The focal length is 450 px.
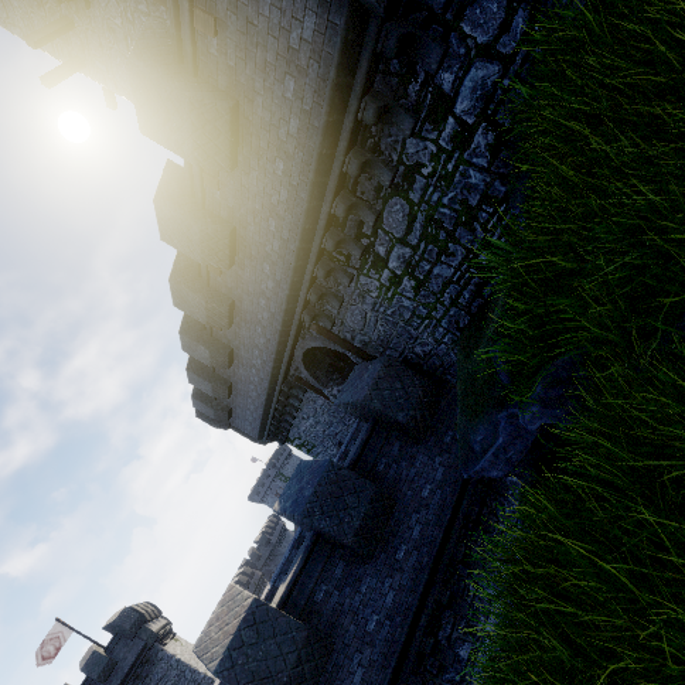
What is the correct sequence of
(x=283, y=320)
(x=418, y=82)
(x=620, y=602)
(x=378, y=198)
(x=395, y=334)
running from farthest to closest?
(x=283, y=320), (x=395, y=334), (x=378, y=198), (x=418, y=82), (x=620, y=602)

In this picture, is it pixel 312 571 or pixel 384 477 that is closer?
pixel 312 571

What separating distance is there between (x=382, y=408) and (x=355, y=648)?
492 centimetres

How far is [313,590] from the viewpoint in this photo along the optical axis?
349 inches

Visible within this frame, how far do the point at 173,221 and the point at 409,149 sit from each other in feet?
18.7

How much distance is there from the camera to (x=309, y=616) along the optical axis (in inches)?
340

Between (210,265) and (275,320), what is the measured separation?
93.4 inches

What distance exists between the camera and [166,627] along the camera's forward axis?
120 feet

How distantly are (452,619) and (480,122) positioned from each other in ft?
31.9

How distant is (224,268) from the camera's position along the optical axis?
11251 mm

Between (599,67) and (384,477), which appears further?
(384,477)

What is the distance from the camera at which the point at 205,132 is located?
8.02 metres

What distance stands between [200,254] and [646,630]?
10.4m

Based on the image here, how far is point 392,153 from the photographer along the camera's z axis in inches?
303

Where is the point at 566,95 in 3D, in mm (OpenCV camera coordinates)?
(2179, -2385, 4532)

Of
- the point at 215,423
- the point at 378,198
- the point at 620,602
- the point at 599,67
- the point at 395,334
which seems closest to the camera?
the point at 620,602

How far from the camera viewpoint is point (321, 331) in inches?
497

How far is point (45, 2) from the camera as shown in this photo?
14823 mm

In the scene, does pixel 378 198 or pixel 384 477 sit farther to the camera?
pixel 384 477

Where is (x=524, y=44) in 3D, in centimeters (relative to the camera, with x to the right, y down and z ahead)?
(235, -384, 608)

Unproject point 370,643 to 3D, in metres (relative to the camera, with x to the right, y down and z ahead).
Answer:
(0.55, 5.97, 8.64)

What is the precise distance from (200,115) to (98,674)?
36.1 m

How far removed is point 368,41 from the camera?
6.16 metres
